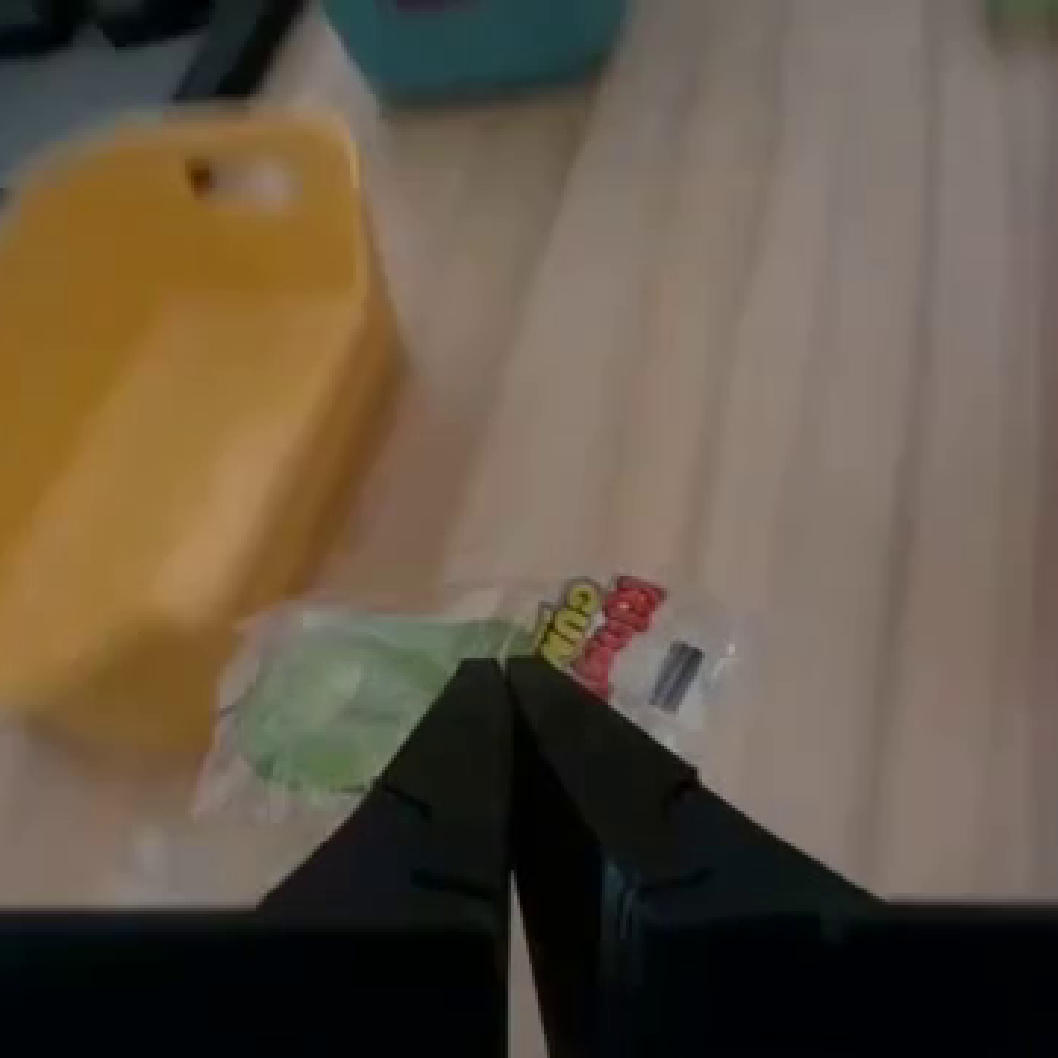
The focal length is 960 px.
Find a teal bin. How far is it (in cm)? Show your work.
Location: (439, 48)
Opposite edges: (348, 51), (609, 51)
Size in the image = 609 - 348 = 261 px
Real size ≈ 8.1 cm
Distance from the camera = focal length × real size / size in the image = 960 × 8.1 / 261 = 29.8 cm
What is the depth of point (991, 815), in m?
0.156
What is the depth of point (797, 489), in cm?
19.8
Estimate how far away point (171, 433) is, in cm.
26.6
